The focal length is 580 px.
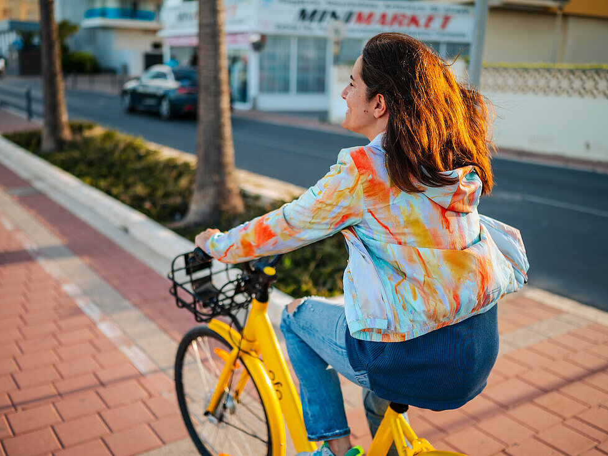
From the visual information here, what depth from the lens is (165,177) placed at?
27.6 feet

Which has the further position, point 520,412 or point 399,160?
point 520,412

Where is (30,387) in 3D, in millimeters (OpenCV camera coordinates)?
(-1625, 947, 3484)

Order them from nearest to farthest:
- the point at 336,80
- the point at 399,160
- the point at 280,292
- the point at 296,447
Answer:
the point at 399,160 < the point at 296,447 < the point at 280,292 < the point at 336,80

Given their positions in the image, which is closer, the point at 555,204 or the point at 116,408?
the point at 116,408

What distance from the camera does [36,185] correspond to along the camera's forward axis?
29.1ft

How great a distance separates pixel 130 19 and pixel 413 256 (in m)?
54.6

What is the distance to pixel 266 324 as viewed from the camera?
88.2 inches

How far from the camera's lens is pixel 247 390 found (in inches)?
98.5

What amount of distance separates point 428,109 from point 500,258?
0.54 metres

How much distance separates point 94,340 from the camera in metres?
4.06

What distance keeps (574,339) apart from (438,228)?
3.00m

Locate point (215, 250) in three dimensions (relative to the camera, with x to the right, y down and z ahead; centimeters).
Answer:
(-31, 8, 206)

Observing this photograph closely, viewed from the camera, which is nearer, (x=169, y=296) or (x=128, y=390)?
(x=128, y=390)

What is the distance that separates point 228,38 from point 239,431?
25532mm

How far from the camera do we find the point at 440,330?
1.75 metres

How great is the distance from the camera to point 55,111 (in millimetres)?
11051

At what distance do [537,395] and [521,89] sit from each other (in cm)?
1469

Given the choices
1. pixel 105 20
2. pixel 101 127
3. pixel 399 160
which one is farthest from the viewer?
pixel 105 20

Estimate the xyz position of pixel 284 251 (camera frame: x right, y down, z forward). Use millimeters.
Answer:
(-66, 78, 1952)

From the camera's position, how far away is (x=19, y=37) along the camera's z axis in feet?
165

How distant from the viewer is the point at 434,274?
1.69 metres

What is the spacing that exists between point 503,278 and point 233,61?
1026 inches
